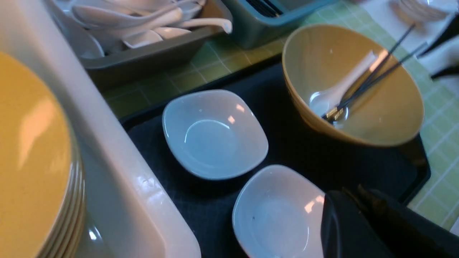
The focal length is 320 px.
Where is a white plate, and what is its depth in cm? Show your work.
Position in the image: (214, 133)
Opposite edges: (193, 93), (235, 176)
Apparent size = √((235 - 193)² + (176 - 93)²) = 93 px
True size ≈ 12.3 cm
Distance from the camera = focal length · true size / apparent size = 320 · 12.3 / 93 = 42.3 cm
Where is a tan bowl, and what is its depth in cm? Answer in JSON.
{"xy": [325, 48], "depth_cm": 51.1}
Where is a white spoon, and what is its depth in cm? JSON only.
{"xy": [201, 22], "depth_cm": 43.1}
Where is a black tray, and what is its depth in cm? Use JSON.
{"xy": [391, 169], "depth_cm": 49.1}
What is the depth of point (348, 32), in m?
0.503
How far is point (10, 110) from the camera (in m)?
0.231
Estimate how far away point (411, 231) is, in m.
0.089
